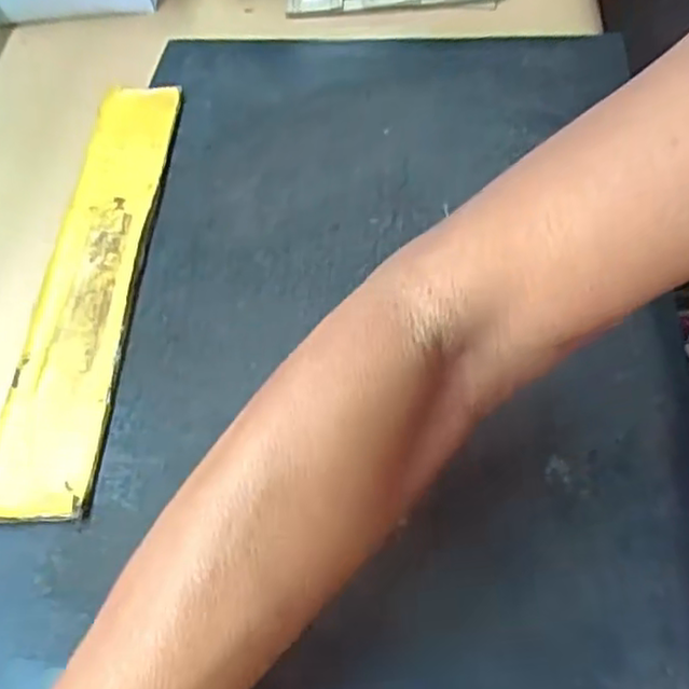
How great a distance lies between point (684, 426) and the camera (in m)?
0.296

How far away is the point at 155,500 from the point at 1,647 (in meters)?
0.074

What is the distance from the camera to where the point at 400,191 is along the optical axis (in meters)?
0.384

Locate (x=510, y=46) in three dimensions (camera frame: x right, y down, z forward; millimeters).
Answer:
(102, -182, 438)

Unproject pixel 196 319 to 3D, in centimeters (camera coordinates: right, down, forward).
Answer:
(-7.0, -1.2, 34.3)

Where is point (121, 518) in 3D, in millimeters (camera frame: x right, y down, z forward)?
(-90, 70, 293)

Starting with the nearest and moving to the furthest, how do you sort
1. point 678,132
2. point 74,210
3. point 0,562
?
point 678,132, point 0,562, point 74,210

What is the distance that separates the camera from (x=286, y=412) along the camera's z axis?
200 mm

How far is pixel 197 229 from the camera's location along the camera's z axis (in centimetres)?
37.8

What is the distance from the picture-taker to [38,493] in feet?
0.970

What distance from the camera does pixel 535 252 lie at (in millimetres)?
198

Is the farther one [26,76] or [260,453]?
[26,76]

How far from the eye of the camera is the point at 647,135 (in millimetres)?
182

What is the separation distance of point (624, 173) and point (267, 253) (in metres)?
0.212

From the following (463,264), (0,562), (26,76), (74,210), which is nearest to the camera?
(463,264)

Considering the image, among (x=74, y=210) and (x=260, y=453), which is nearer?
(x=260, y=453)

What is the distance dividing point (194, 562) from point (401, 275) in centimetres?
10.4

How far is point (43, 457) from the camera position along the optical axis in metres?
0.304

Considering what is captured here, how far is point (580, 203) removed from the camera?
19.1 centimetres

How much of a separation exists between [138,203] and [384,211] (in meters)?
0.132

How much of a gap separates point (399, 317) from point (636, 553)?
5.27 inches

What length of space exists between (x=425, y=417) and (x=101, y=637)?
10.9cm

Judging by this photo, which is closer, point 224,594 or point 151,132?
point 224,594
